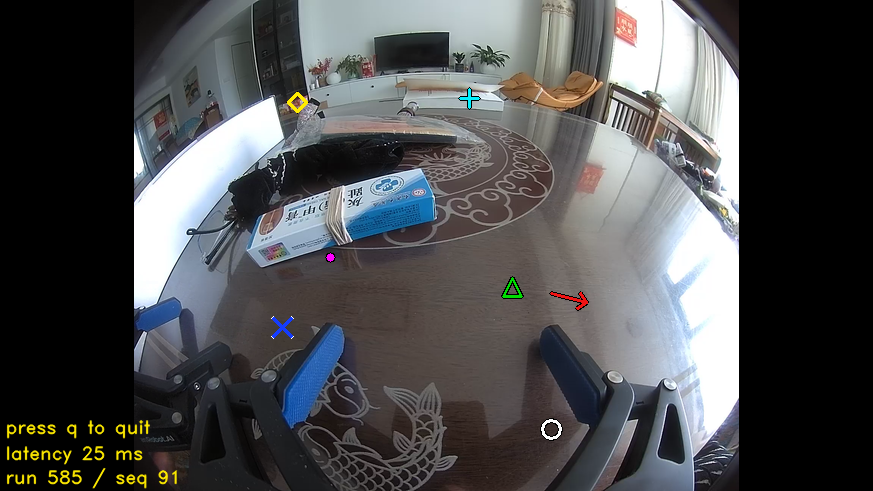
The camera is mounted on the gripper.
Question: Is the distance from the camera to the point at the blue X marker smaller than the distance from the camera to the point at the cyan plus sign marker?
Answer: yes

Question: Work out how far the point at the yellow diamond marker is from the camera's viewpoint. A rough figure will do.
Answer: approximately 203 cm

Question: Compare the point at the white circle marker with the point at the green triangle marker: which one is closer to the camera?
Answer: the point at the white circle marker

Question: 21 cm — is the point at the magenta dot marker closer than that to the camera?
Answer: yes

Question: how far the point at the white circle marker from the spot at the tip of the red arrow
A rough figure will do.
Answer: approximately 8 cm

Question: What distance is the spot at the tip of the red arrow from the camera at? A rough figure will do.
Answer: approximately 13 cm

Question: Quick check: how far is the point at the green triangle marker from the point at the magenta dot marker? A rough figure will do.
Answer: approximately 12 cm

